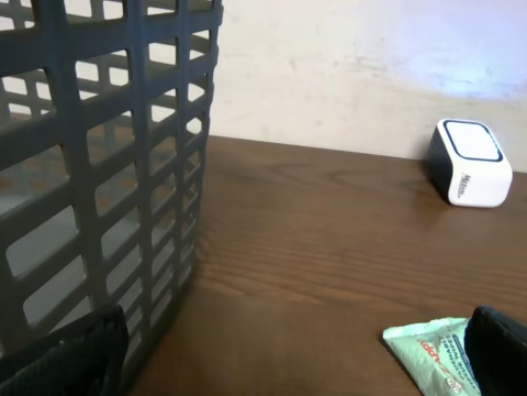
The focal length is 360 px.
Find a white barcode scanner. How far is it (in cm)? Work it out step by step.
Location: (469, 164)
Edge pixels: (429, 160), (510, 166)
Apparent size = √((510 - 429)² + (166 - 160)²) = 81 px
Actual size ≈ 11.1 cm
Distance = focal length × actual size / apparent size = 360 × 11.1 / 81 = 49.3 cm
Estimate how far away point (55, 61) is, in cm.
10.1
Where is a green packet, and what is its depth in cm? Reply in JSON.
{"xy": [427, 344], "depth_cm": 27.0}
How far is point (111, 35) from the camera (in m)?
0.121
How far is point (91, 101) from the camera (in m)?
0.120
